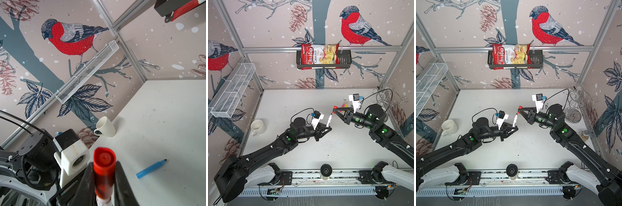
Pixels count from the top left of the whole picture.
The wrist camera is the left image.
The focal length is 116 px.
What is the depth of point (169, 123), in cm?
49.2
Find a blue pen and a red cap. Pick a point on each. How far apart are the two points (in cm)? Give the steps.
Blue pen: at (151, 169), depth ≈ 40.5 cm
Red cap: at (104, 169), depth ≈ 6.9 cm
Gap across the image ≈ 24.7 cm
Depth gap = 40.5 - 6.9 = 33.6 cm
Straight-line distance = √(gap across the image² + depth gap²) = √(24.7² + 33.6²) = 41.7 cm
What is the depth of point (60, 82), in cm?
69.0
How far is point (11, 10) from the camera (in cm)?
55.9
